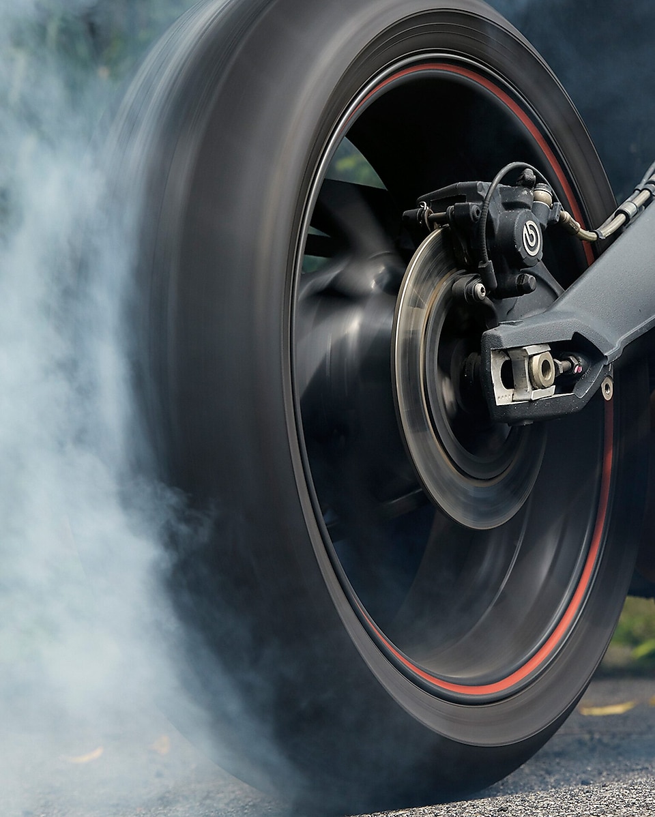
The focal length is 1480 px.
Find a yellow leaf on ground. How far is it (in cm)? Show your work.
Position in the image: (609, 708)
Endpoints: (580, 712), (638, 702)
Span in the image = √((638 - 580)² + (712 - 702)²) = 59 px
Real span ≈ 4.7 cm
Distance from the camera = focal length × real span / span in the image = 1480 × 4.7 / 59 = 117.9 cm
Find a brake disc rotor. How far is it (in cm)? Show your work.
Position in the image: (452, 403)
Endpoints: (418, 248), (491, 525)
Span in the image = √((491 - 418)² + (525 - 248)²) = 286 px
Real span ≈ 19.4 cm
Distance from the camera = focal length × real span / span in the image = 1480 × 19.4 / 286 = 100.4 cm
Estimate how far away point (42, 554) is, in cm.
94.9
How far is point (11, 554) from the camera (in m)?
0.947
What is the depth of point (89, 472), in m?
0.869
